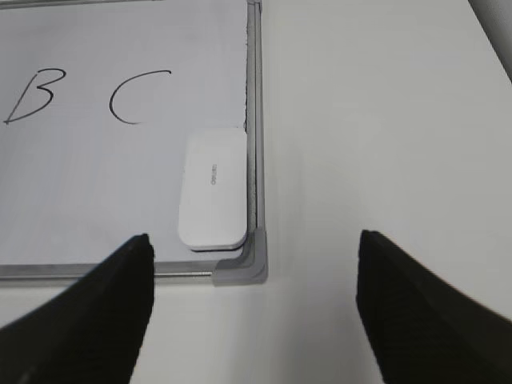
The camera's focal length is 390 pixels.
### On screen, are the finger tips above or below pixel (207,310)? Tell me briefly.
The finger tips appear above pixel (207,310) in the frame.

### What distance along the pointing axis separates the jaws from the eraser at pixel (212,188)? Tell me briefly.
About 233 mm, forward only.

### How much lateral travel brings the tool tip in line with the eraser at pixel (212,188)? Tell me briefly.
About 35 mm to the left.

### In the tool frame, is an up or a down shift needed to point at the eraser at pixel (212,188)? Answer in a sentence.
The gripper should go down.

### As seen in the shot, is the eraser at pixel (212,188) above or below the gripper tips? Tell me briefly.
The eraser at pixel (212,188) appears above the gripper tips in the shot.

